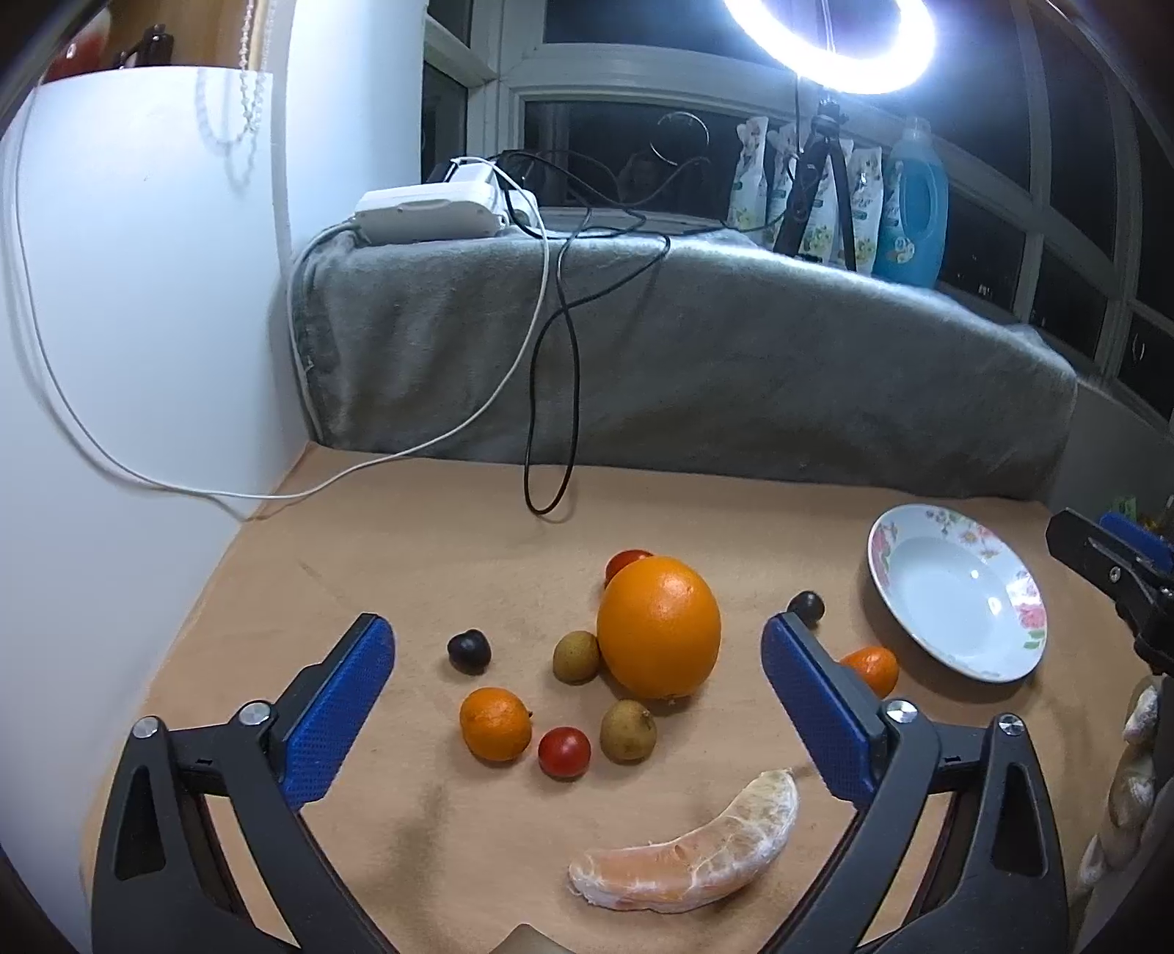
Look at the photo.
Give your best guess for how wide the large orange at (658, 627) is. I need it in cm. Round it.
approx. 6 centimetres

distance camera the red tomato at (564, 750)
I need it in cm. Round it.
approx. 18 centimetres

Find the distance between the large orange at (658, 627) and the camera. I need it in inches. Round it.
approx. 8 inches

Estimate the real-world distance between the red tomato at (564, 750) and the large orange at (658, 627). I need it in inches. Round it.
approx. 3 inches

